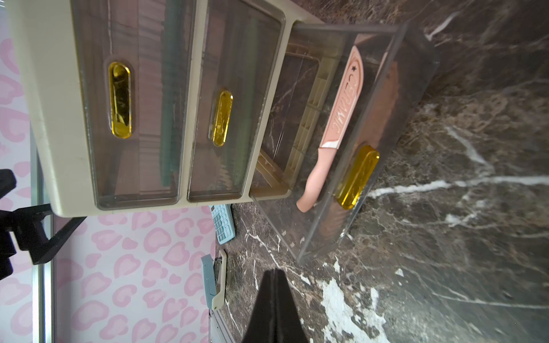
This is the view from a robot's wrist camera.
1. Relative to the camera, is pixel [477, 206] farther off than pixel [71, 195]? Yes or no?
no
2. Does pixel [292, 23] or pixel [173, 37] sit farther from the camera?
pixel [292, 23]
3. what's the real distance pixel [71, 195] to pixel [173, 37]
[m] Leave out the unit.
0.146
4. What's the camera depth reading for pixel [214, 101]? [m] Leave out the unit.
0.176
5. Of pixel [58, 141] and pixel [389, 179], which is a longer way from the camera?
pixel [389, 179]
